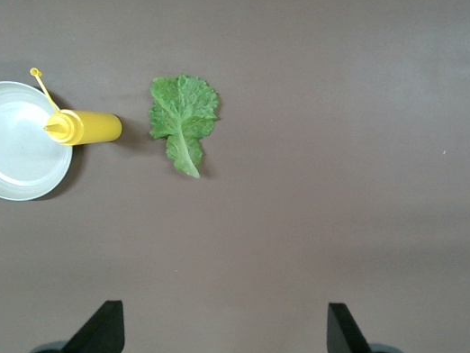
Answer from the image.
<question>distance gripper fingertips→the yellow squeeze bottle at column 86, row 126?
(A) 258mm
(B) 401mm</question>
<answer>(B) 401mm</answer>
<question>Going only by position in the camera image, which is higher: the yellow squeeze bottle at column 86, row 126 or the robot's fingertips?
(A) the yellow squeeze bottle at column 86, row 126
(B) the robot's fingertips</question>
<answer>(A) the yellow squeeze bottle at column 86, row 126</answer>
